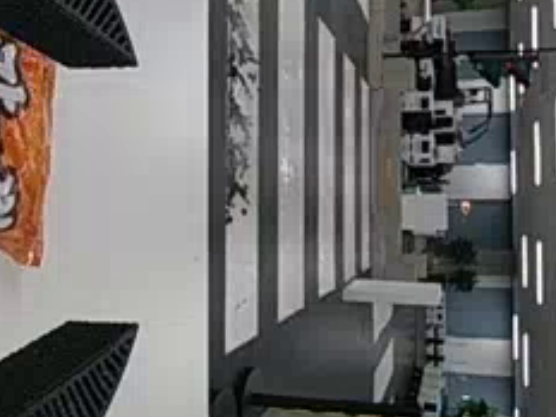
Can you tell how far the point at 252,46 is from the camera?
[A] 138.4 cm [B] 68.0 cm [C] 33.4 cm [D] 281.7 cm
D
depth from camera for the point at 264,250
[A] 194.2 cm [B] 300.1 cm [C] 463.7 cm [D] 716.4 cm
B
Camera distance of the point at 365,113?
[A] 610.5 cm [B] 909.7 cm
A
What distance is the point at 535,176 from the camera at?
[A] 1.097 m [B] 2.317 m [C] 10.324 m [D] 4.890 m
C
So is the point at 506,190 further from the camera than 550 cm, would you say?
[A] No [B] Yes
B
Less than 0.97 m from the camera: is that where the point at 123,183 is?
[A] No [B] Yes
B
